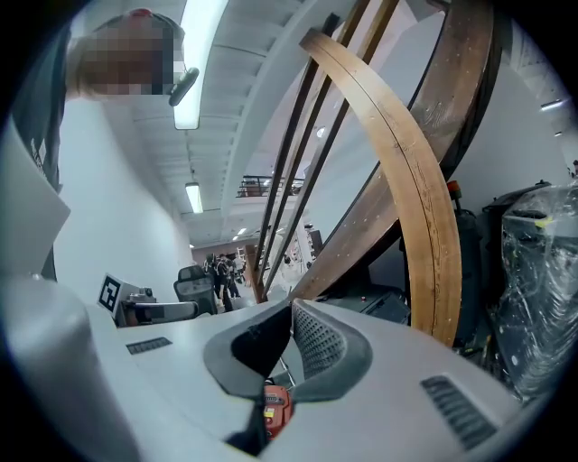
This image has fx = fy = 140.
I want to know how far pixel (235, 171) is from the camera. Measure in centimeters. The camera is 208 centimeters from pixel (235, 171).
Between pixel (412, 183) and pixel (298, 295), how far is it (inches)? My estimate is 49 inches.
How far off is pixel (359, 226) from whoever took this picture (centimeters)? Roughly 62 centimeters.
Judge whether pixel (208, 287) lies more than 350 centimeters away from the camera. Nope
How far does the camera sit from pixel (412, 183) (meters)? Roughly 0.29 meters from the viewpoint.
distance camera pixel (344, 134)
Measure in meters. The depth is 2.05 meters.
